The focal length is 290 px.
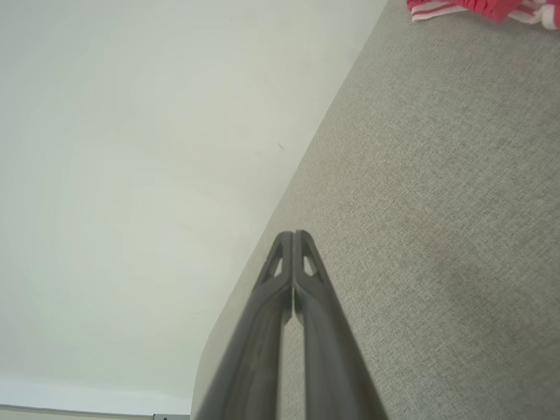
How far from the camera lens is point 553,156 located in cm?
12.4

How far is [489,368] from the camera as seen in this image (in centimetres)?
11.9

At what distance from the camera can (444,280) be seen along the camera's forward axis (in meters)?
0.15

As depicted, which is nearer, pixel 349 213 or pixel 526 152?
pixel 526 152

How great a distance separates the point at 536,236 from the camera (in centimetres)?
11.9

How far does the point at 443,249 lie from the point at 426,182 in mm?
53

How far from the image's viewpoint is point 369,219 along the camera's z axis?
9.30 inches

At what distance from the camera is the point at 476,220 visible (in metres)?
0.15

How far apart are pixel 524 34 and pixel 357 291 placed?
7.83 inches

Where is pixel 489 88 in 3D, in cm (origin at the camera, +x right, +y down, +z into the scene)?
(13.1, -7.7, 17.0)

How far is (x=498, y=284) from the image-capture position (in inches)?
5.00

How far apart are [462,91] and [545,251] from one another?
0.13 meters

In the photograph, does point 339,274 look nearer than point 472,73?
No

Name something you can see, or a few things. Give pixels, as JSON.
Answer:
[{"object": "garment", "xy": [520, 11]}]

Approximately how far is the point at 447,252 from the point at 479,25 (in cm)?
17.1

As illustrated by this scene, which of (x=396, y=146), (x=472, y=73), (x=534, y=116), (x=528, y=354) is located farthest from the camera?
(x=396, y=146)

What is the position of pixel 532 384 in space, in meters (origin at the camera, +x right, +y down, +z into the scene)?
(0.107, 0.073, 0.102)

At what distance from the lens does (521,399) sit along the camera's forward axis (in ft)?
0.34
